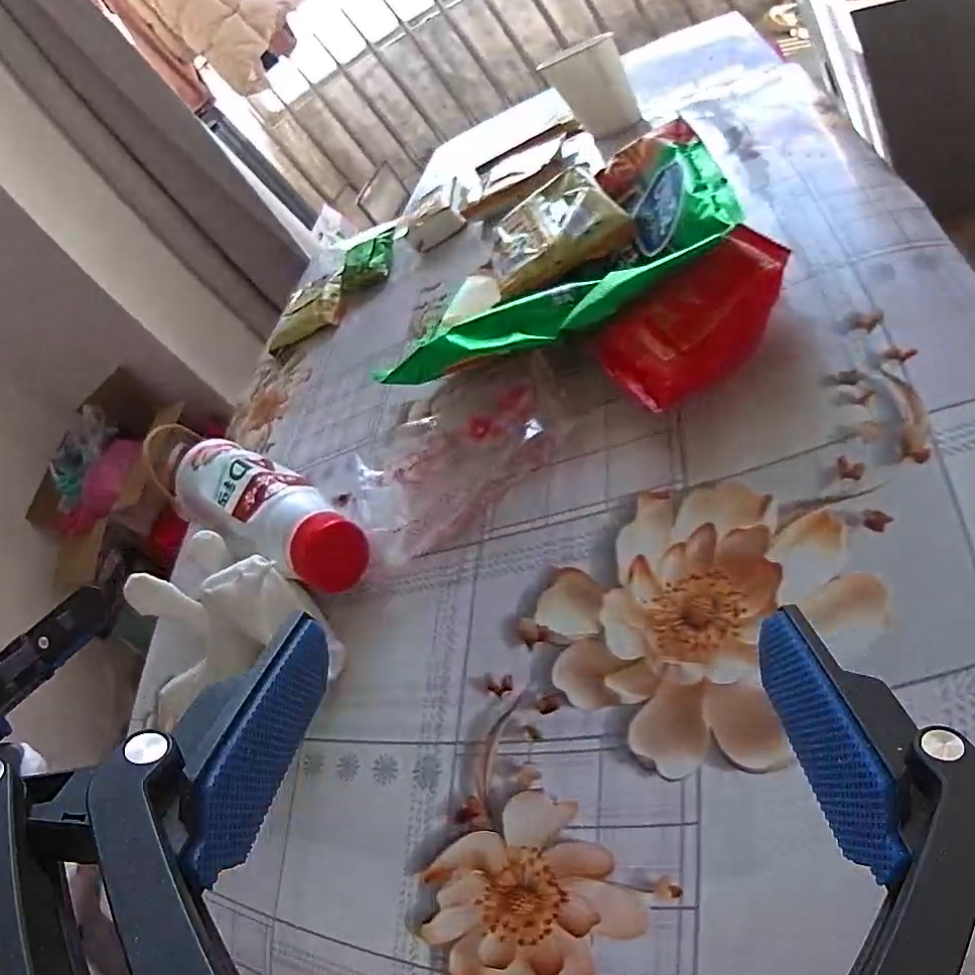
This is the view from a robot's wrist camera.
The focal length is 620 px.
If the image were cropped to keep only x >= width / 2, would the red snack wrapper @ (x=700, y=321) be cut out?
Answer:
no
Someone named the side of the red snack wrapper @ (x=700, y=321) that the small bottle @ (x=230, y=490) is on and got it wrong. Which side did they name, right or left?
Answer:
right
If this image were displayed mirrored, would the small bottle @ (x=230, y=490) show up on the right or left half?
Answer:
right
